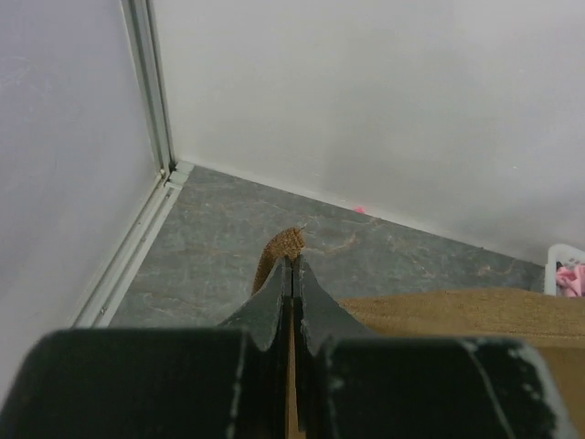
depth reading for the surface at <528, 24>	41.8 centimeters
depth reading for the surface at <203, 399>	3.1 centimeters
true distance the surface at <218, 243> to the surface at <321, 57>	34.5 centimeters
